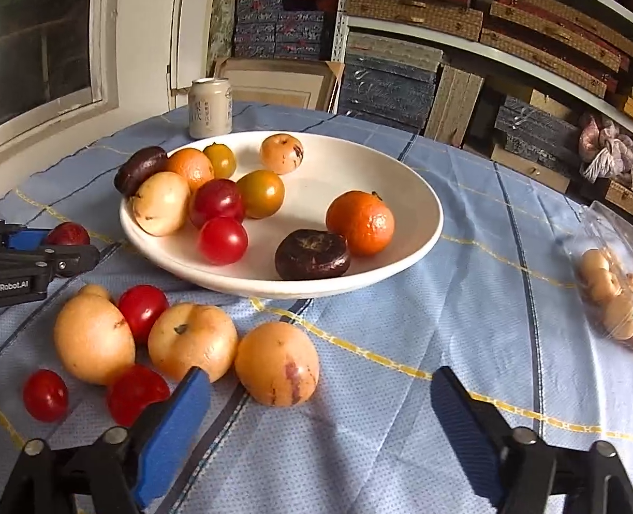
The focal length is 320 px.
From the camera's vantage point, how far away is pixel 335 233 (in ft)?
0.65

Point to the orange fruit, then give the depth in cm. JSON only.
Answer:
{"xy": [276, 363], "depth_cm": 12.7}

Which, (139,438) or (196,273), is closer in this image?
(139,438)

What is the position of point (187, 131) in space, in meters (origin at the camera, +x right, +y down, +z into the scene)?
(-0.200, -0.200, 0.443)

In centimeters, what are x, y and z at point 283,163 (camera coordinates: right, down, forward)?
(-3.3, -9.3, 30.5)

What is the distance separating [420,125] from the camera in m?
1.19

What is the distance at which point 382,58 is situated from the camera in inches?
43.54

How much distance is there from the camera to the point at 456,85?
1.04 m

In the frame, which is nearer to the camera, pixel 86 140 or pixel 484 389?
pixel 484 389

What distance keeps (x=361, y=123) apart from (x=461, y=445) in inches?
24.11

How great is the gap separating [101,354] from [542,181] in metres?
1.38

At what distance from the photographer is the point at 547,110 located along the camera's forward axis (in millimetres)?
909

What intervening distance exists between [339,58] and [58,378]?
142.1cm

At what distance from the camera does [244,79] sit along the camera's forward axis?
4.247ft

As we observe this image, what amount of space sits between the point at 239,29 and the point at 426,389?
5.825ft

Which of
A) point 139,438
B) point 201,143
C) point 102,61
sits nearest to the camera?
point 139,438

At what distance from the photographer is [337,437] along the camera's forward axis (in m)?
0.13

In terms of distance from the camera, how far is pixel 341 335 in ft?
0.58
